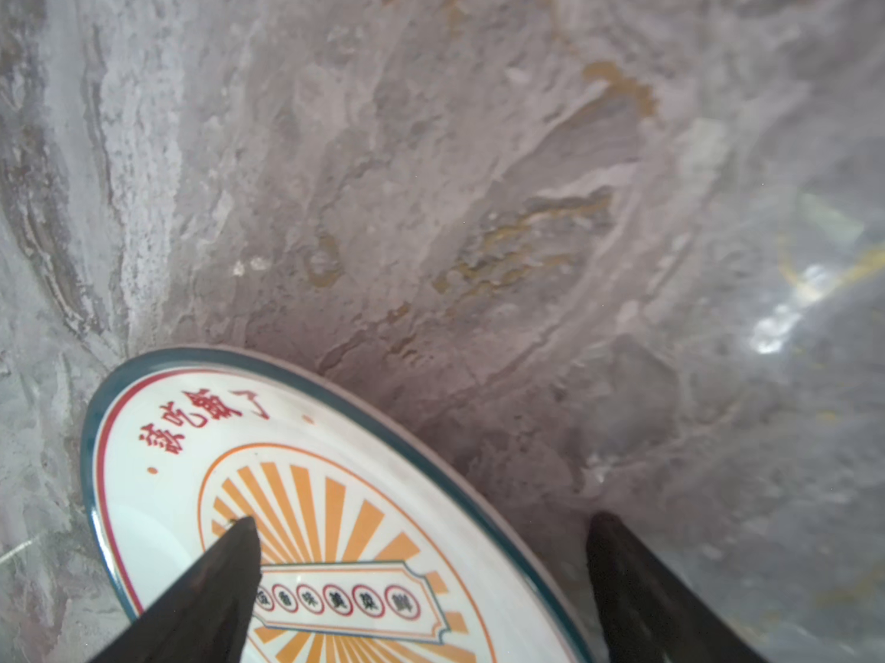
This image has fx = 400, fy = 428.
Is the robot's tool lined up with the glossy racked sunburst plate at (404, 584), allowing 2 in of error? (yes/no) yes
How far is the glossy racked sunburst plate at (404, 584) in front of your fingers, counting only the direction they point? approx. 0.3 in
